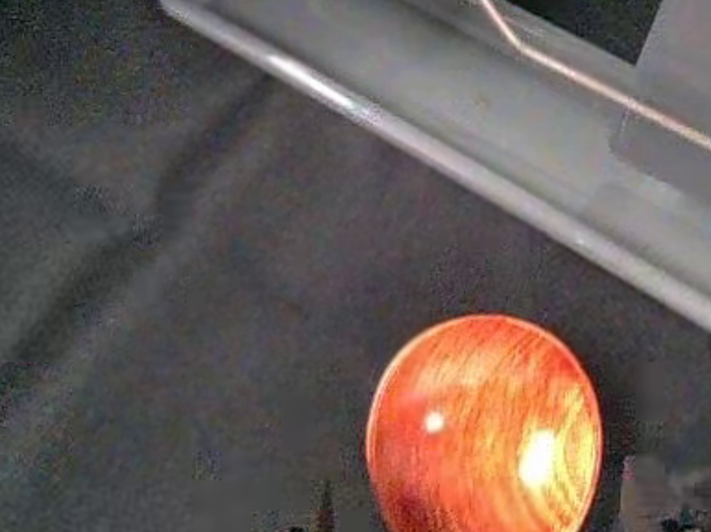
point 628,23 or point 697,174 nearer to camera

Point 697,174

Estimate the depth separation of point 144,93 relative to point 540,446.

7.4 centimeters

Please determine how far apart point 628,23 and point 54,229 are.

21.8 centimeters

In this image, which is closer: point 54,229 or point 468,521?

Point 468,521

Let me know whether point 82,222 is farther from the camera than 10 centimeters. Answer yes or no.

Yes

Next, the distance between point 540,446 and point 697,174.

8.1 centimeters

